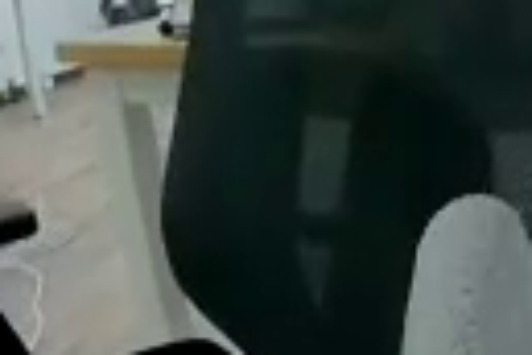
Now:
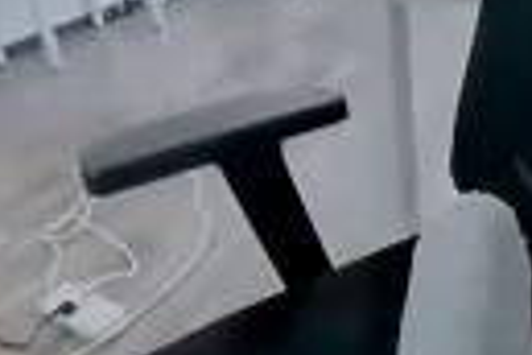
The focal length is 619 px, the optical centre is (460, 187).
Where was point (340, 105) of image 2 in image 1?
[32, 218]
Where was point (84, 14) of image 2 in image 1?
out of view
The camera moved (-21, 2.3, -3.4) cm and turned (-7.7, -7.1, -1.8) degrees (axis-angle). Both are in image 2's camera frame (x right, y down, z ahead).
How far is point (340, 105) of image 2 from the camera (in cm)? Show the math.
Match in image 1: (32, 218)
Lens distortion: too large to triangulate
Estimated depth ≈ 57.4 cm
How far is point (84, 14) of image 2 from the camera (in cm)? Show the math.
Match in image 1: out of view, so can't triangulate
Estimated depth ≈ 329.6 cm
